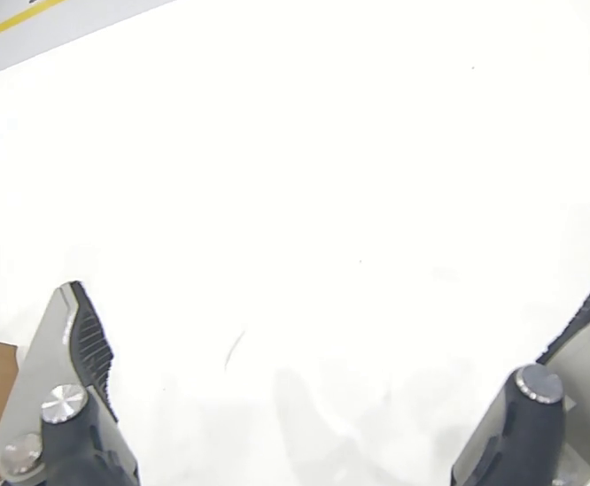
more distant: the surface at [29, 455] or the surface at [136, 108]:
the surface at [136, 108]
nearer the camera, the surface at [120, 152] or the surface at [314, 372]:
the surface at [314, 372]
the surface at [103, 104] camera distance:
35.4 cm
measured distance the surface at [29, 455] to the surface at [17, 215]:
32.7 cm
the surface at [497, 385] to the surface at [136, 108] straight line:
30.8 cm
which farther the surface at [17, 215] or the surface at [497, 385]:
the surface at [17, 215]
